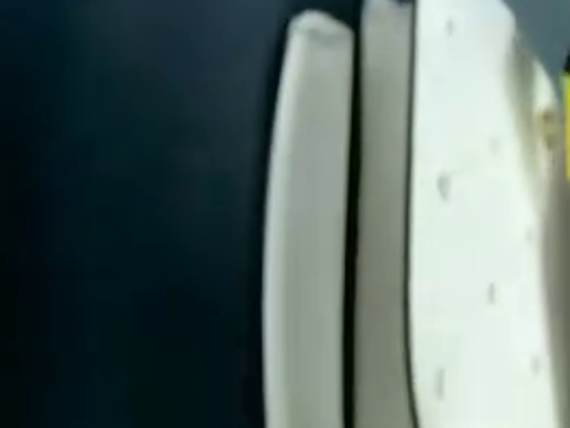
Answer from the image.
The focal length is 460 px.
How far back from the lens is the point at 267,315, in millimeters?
Approximately 135 mm
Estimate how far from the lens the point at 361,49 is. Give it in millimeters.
Approximately 176 mm
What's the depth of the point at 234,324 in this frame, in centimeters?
Approximately 13 cm
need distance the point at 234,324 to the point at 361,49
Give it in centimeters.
Approximately 11 cm
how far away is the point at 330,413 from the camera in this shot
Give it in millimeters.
Approximately 138 mm
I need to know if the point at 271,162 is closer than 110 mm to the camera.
Nope
